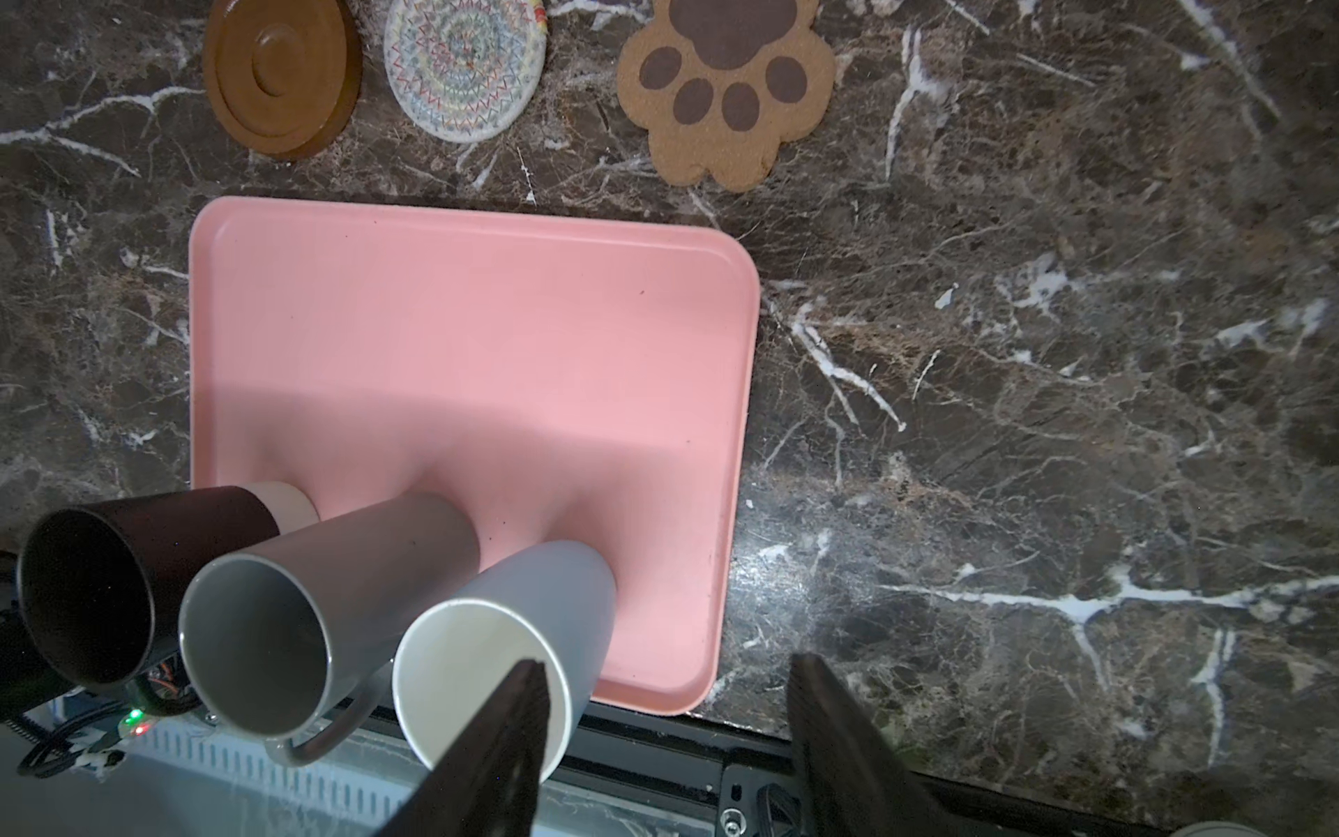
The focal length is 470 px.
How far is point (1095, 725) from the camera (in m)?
0.256
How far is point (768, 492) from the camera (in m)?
0.276
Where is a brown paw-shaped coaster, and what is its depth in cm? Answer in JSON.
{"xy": [727, 71], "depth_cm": 25.5}
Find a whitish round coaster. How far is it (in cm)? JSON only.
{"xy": [462, 47], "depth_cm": 27.9}
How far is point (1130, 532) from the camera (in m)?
0.246
